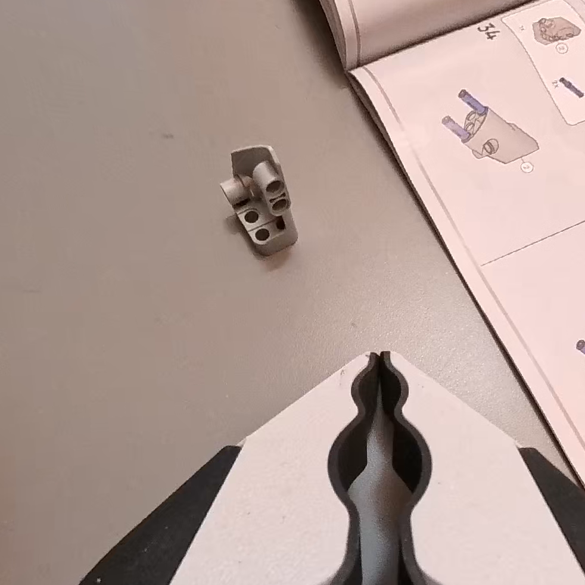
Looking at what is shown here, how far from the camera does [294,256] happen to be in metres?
0.176

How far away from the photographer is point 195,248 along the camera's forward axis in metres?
0.185

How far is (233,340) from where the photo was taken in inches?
6.49

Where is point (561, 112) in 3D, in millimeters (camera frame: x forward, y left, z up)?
(182, -101, 65)

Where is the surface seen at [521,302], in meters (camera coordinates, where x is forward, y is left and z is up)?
(0.151, -0.076, -0.004)

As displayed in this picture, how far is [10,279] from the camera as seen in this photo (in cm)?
19.1

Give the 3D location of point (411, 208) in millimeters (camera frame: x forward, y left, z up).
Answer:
(178, -44, 28)

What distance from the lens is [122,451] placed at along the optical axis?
0.154 metres

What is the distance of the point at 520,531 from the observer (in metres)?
0.065

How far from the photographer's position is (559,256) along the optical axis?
0.513ft

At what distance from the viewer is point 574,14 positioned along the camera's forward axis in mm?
199

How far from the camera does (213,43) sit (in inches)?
9.00
